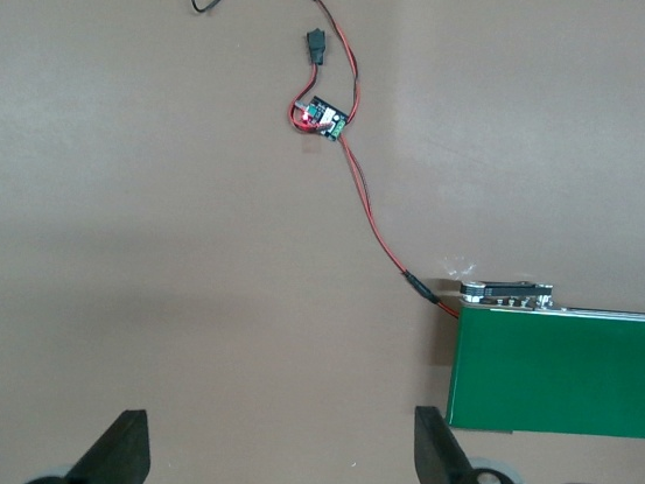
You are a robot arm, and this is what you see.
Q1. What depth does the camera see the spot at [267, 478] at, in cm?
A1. 61.4

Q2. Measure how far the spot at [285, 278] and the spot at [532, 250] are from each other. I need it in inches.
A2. 12.7

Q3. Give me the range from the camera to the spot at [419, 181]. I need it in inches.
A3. 22.4

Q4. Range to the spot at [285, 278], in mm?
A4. 578

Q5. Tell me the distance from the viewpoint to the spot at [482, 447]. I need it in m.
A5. 0.624

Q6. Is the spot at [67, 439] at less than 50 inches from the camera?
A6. yes

